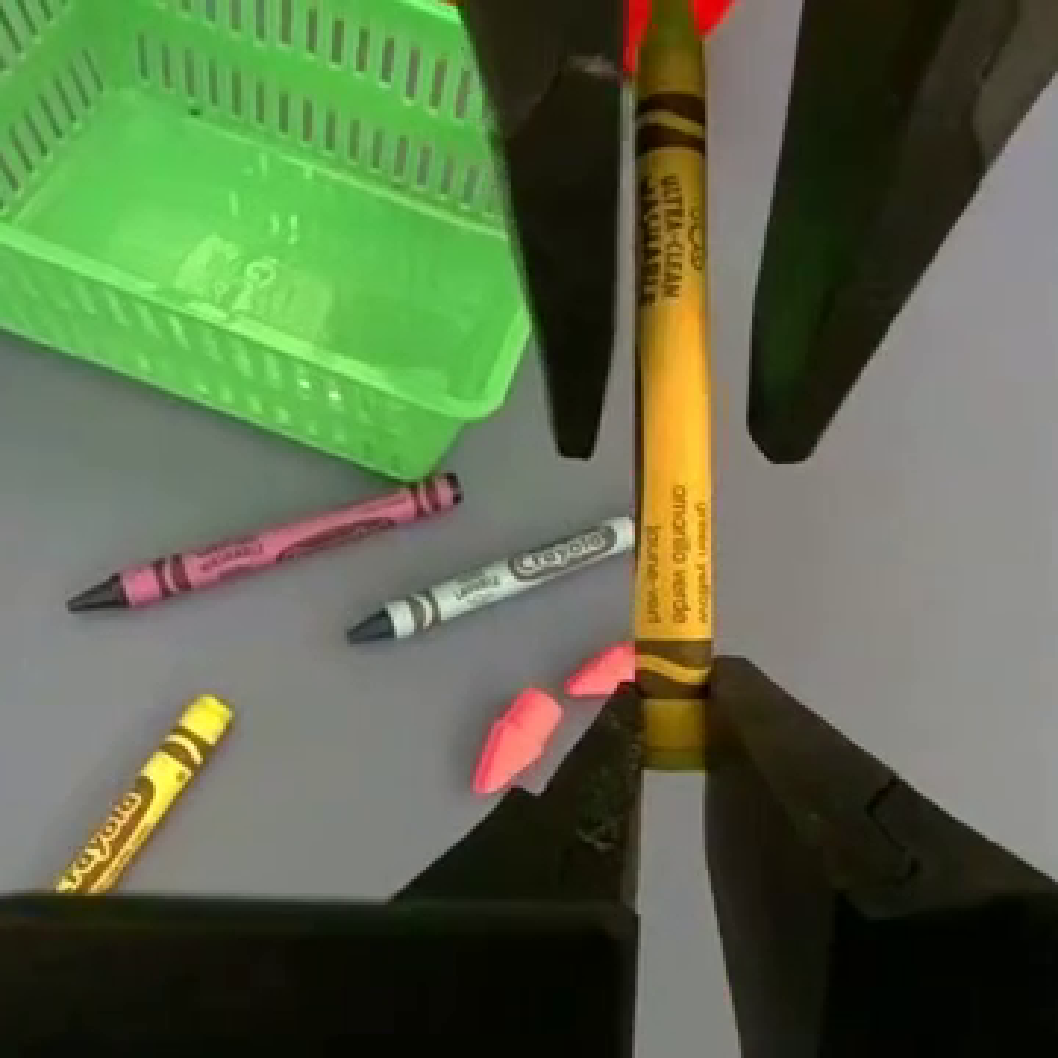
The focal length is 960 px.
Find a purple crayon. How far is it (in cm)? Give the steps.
Location: (204, 568)
Edge pixels: (68, 608), (459, 489)
Span in the image = √((459 − 68)² + (608 − 489)²) = 409 px
True span ≈ 9.1 cm
Distance from the camera = focal length × true span ÷ span in the image = 960 × 9.1 ÷ 409 = 21.4 cm
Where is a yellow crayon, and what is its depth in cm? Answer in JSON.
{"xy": [177, 759], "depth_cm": 19.3}
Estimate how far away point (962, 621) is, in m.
0.26
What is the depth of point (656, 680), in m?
0.10
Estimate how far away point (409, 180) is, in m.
0.27
